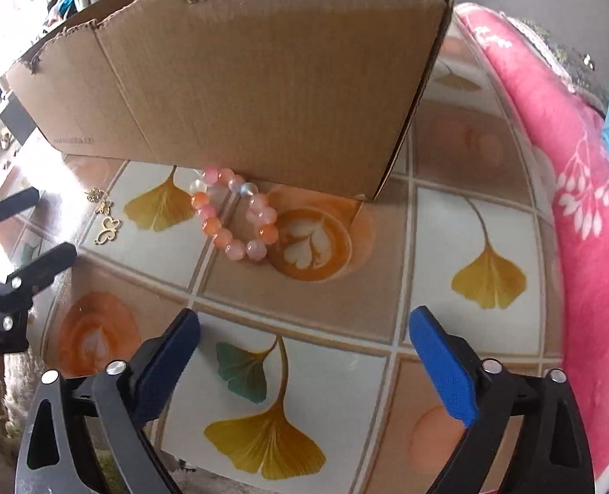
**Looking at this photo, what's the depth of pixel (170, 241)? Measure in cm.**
approx. 13.4 centimeters

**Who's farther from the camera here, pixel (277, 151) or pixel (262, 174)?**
pixel (262, 174)

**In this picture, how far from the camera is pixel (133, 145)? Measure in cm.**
approx. 14.1 centimeters

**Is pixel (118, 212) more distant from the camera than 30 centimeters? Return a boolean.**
false

